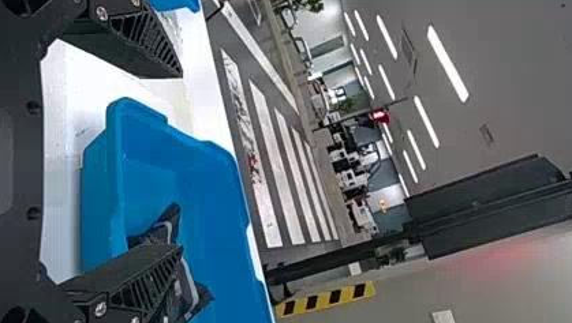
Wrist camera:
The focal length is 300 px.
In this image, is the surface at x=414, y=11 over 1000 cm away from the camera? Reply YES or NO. NO
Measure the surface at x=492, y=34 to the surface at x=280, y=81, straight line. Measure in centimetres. 403.5 cm
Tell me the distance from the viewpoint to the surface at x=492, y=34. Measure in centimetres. 299.6 cm
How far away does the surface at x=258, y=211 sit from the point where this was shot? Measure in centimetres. 272.4 cm
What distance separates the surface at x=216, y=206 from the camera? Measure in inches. 18.2 in
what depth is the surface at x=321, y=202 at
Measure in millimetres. 5872 mm
